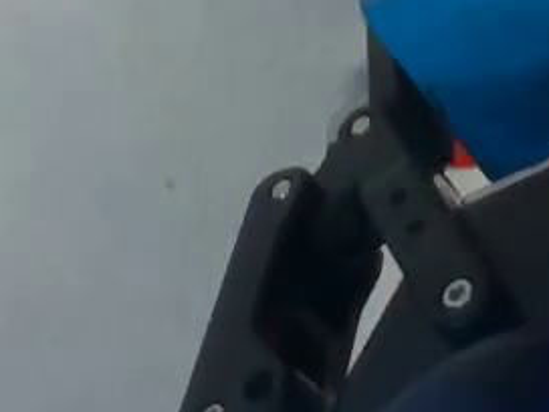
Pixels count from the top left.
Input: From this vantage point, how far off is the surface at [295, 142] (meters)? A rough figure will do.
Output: about 0.41 m
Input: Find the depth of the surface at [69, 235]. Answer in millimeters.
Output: about 430 mm
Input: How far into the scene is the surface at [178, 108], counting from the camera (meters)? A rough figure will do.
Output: about 0.40 m
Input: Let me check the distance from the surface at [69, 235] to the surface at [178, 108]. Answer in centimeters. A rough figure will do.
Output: about 6 cm
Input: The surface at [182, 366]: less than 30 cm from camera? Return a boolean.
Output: false
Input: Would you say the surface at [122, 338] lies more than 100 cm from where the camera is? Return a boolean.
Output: false
